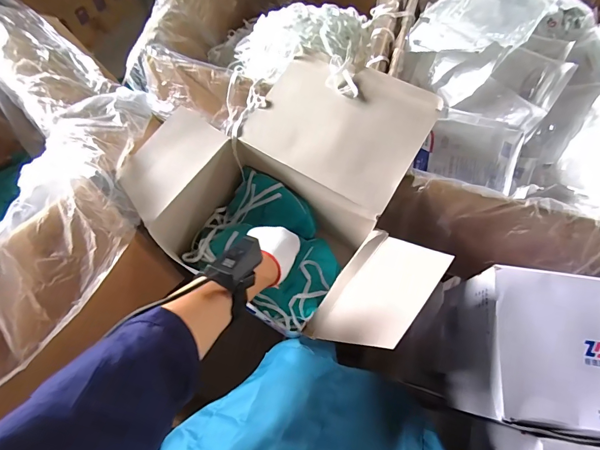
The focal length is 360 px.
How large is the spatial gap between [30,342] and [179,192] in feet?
0.898

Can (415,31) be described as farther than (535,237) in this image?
Yes

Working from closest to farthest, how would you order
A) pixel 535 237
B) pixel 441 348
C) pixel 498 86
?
pixel 535 237 → pixel 498 86 → pixel 441 348

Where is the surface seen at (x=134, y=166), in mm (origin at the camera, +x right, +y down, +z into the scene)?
(-249, -88, 547)

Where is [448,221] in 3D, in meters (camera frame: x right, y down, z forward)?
(0.226, -0.005, 0.556)

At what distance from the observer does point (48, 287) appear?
48.5 centimetres

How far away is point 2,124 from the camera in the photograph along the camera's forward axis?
0.837 meters

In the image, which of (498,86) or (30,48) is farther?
(30,48)

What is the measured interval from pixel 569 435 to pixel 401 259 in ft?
0.926

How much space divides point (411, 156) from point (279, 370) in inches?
13.77

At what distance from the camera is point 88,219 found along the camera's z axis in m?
0.483

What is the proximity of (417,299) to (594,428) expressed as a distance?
0.849 feet

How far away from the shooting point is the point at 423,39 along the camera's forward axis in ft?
1.973

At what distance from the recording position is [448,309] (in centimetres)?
64.6

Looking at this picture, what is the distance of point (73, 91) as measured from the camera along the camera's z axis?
24.50 inches

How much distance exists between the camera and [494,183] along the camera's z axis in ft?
1.920

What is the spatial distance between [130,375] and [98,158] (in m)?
0.369

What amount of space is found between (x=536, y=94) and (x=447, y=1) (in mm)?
218

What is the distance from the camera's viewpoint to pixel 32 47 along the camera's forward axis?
67.5cm

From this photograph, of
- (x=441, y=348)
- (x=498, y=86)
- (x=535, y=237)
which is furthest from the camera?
(x=441, y=348)

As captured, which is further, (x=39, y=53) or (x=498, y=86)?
(x=39, y=53)

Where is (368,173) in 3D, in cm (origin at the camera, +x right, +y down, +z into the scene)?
(10.0, -7.5, 53.3)

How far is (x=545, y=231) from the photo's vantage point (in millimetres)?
515
